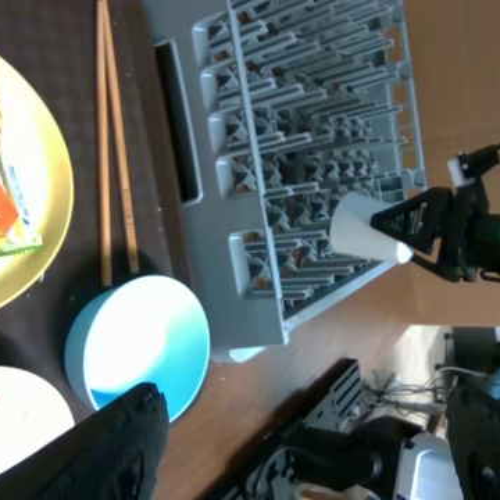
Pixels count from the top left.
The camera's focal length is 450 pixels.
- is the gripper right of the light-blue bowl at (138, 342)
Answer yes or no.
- yes
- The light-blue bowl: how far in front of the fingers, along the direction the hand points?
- Ignoring sideways offset, the light-blue bowl is ahead of the fingertips along the approach axis by 243 millimetres.
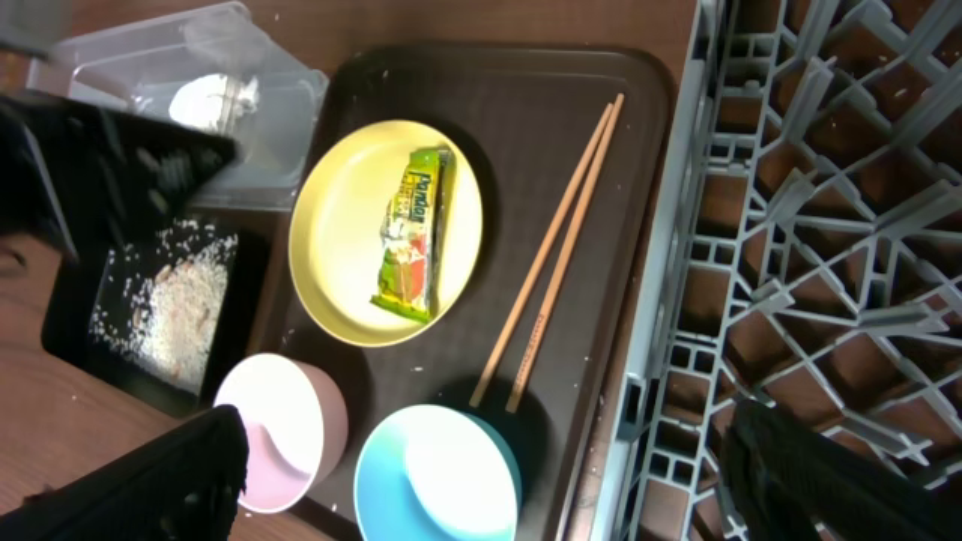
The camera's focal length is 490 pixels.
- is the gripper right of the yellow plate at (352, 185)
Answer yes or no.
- yes
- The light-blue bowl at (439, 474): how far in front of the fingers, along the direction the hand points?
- Ignoring sideways offset, the light-blue bowl is ahead of the fingertips along the approach axis by 190 millimetres.
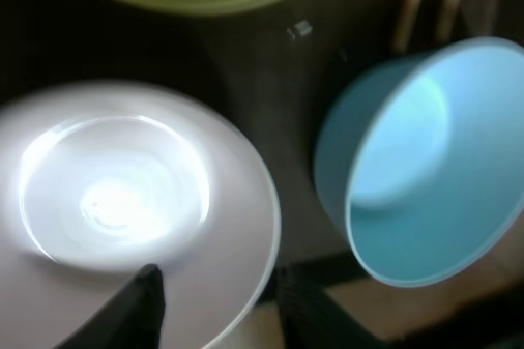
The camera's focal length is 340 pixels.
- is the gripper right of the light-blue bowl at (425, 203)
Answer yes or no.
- no
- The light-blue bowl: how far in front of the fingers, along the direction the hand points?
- Ignoring sideways offset, the light-blue bowl is ahead of the fingertips along the approach axis by 104 millimetres.
